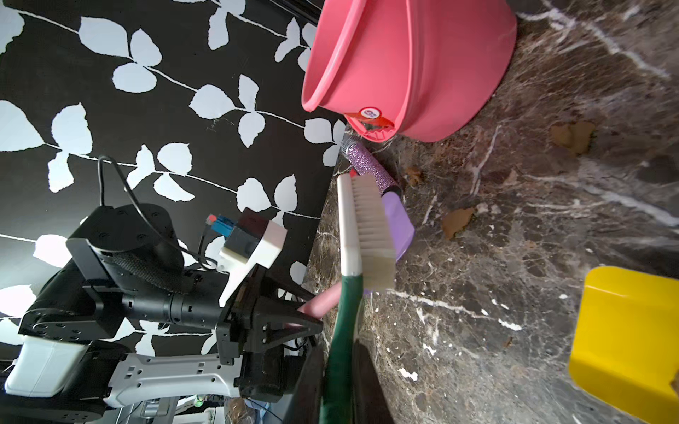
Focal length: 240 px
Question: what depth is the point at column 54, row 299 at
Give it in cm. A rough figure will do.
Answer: About 22 centimeters.

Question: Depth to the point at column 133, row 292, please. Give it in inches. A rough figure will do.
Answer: About 9 inches.

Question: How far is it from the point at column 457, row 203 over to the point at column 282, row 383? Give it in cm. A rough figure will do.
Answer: The distance is about 42 centimeters.

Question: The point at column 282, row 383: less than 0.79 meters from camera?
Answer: yep

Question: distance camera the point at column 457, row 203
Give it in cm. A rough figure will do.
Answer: Looks like 27 centimeters.

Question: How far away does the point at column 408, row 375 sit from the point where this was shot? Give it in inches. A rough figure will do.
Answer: I'd estimate 11 inches.

